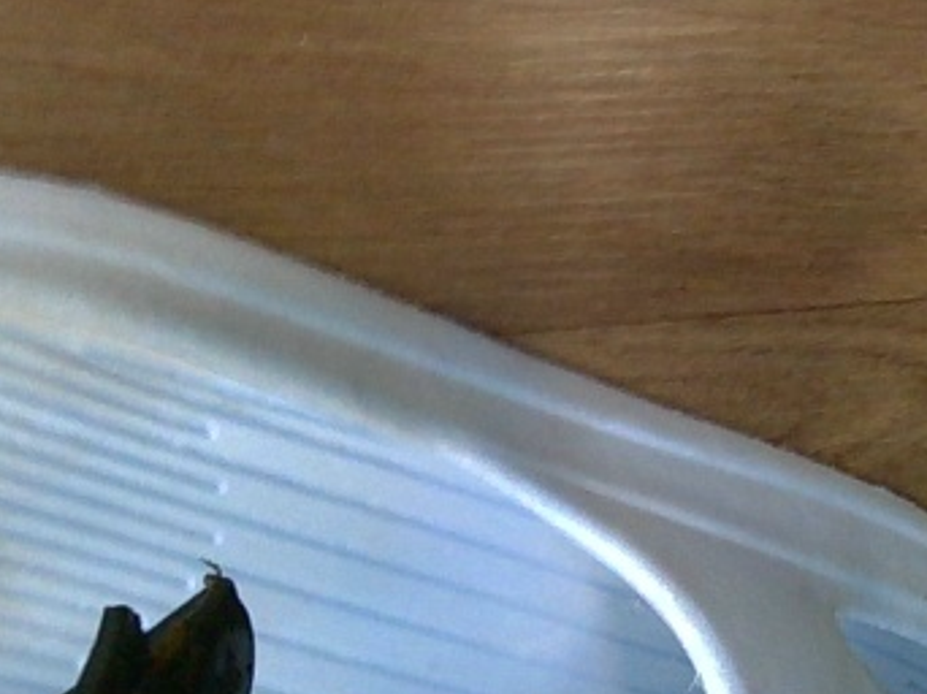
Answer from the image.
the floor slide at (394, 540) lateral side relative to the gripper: Left
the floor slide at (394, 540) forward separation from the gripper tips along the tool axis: 0.043 m
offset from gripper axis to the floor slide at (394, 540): Left: 0.035 m, then down: 0.024 m
